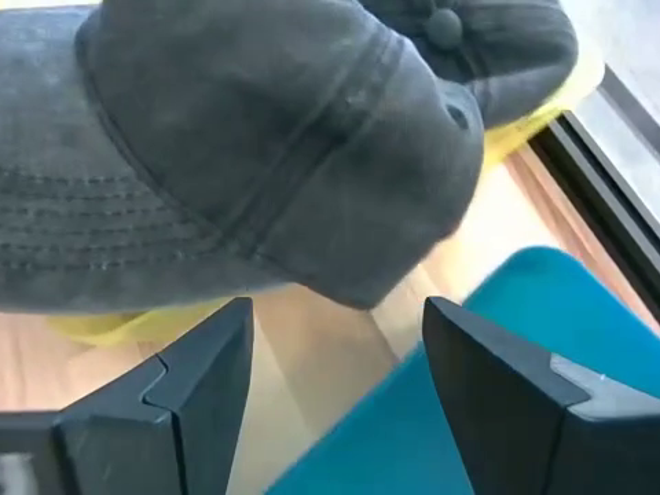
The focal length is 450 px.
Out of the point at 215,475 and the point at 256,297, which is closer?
the point at 215,475

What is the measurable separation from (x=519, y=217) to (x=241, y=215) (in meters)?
0.176

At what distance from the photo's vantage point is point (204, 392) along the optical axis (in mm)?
66

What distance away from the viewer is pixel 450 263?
237mm

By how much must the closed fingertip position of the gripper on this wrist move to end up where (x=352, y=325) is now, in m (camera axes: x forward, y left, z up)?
(0.110, -0.006, -0.019)

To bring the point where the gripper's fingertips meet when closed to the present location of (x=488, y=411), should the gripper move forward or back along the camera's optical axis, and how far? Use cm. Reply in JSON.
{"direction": "back", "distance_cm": 3.0}

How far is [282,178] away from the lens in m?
0.129

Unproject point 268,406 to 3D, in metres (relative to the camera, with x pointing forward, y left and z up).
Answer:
(0.202, 0.028, -0.072)

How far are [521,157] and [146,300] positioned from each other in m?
0.223

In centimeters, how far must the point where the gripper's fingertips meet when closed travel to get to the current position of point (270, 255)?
3.8

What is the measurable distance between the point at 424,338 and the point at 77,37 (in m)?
0.138

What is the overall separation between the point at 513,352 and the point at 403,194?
6.7cm

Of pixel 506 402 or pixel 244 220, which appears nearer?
pixel 506 402

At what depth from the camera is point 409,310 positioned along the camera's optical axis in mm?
226

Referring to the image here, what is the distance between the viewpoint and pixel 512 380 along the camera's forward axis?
0.073 m

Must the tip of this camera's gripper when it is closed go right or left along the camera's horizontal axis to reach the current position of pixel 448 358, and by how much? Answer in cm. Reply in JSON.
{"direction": "right", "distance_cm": 2.0}

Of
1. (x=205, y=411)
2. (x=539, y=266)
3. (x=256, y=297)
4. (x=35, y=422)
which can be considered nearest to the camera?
(x=35, y=422)

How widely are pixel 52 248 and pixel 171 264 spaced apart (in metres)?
0.033

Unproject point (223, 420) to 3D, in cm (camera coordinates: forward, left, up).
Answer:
(7.8, 1.9, -3.0)

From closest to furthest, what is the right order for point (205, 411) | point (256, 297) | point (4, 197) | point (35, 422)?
point (35, 422) < point (205, 411) < point (4, 197) < point (256, 297)

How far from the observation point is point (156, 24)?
125 mm

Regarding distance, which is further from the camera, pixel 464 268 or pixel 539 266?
pixel 464 268

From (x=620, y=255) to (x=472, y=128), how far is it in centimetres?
15.4

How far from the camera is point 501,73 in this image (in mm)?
186

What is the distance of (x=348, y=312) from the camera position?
222 millimetres

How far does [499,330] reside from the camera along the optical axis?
0.088 m

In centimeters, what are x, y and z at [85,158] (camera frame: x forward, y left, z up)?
(12.9, 7.2, 2.6)
